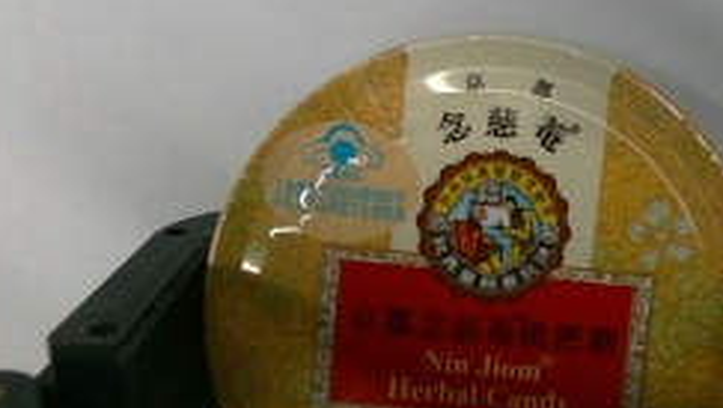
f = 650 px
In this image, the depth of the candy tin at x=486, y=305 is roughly 0.074 metres.
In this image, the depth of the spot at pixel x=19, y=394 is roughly 0.066 metres.
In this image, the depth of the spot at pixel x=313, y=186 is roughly 0.076 metres.
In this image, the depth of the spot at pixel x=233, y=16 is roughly 0.109 metres.
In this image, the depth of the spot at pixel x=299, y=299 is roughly 0.077 metres.
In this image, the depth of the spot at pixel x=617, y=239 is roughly 0.072 metres.
